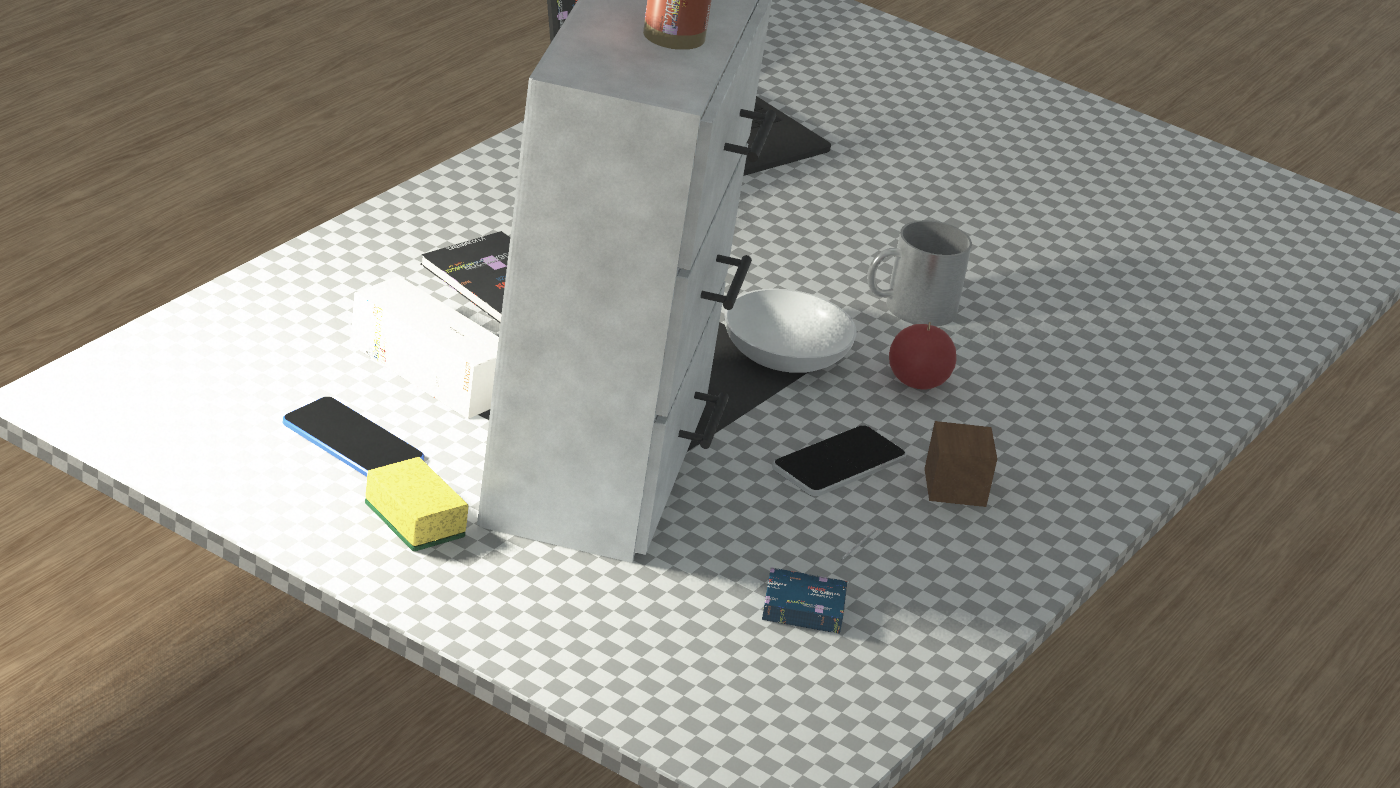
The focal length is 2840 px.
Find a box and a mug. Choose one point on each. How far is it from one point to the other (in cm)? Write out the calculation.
Box: pixel (805, 600), depth ~ 286.1 cm
Mug: pixel (925, 272), depth ~ 337.0 cm
Gap in the image plane ~ 38.7 cm
Depth gap = 337.0 - 286.1 = 50.9 cm
Distance = sqrt(gap in the image plane**2 + depth gap**2) = sqrt(38.7**2 + 50.9**2) = 63.9 cm
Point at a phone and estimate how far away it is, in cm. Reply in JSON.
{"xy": [839, 460], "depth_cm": 311.4}
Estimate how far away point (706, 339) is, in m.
3.027
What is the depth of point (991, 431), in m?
3.103
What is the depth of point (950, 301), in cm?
340.0
